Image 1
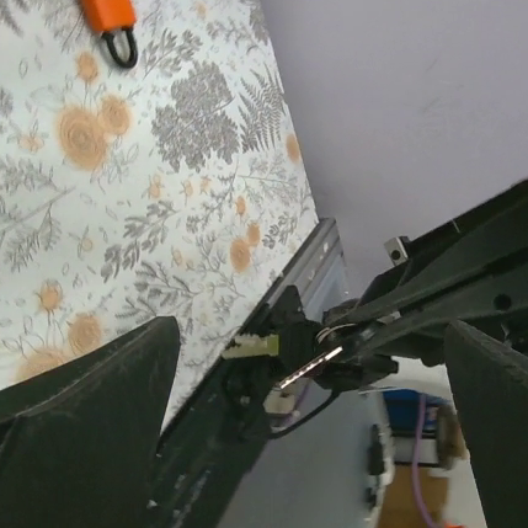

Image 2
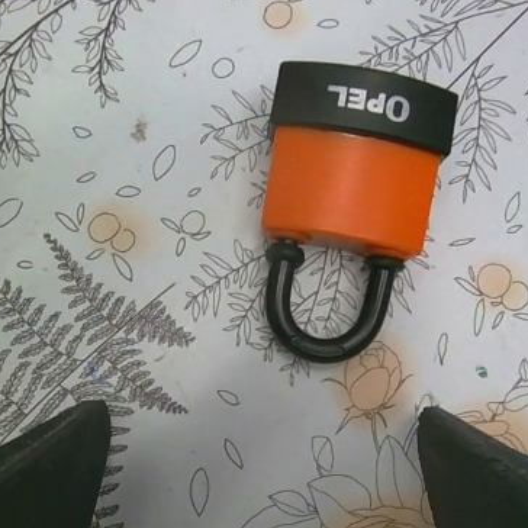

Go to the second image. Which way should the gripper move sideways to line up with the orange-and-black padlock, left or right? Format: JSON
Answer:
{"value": "right"}
